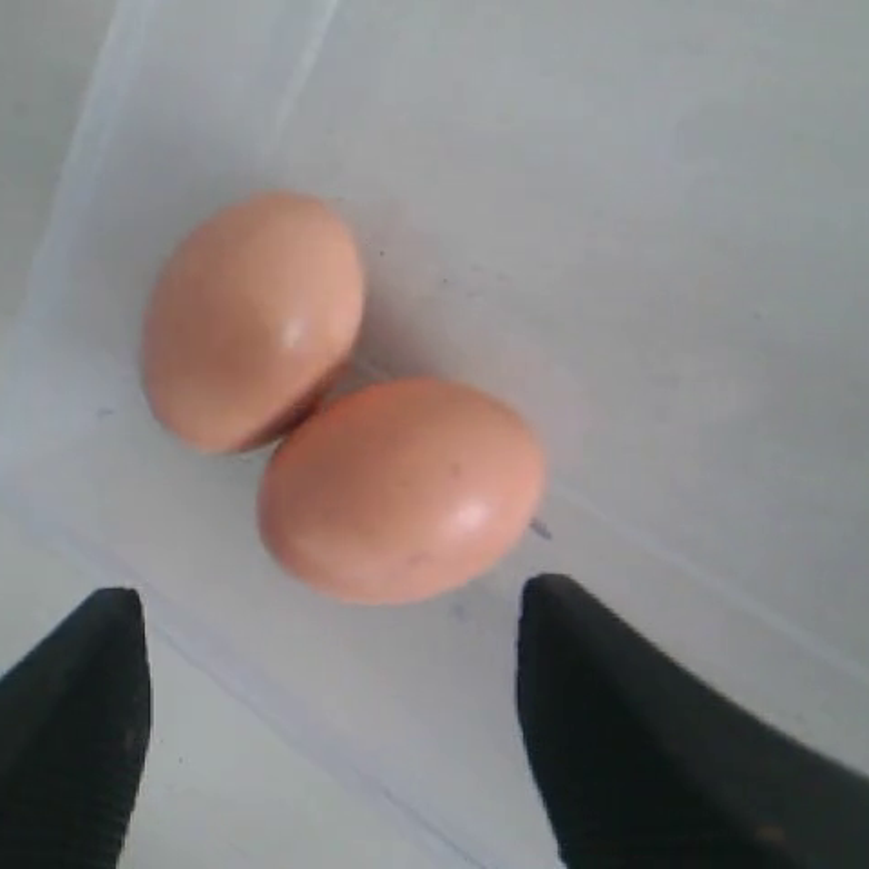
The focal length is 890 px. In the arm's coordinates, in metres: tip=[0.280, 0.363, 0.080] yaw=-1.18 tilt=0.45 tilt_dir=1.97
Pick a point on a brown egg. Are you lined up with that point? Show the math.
Brown egg: pixel (404, 489)
Where the gripper would land: (440, 505)
Error right in the image ≈ -0.007 m
Error up in the image ≈ 0.002 m
Image right, in the arm's axes = (cos(yaw), sin(yaw)) = (cos(-1.18), sin(-1.18)) = (0.381, -0.925)
Image up, in the arm's axes = (-sin(yaw), cos(yaw)) = (0.925, 0.381)
Move = error right × image right + error up × image up = -0.007 × (0.381, -0.925) + 0.002 × (0.925, 0.381) = (-0.001, 0.007) m
Target = tip + move = (0.280, 0.363) + (-0.001, 0.007) = (0.279, 0.370) m
Distance to move = √((-0.001)² + 0.007²) = 0.007 m
Lined up (within 0.02 m)? 0.007 < 0.02, so yes
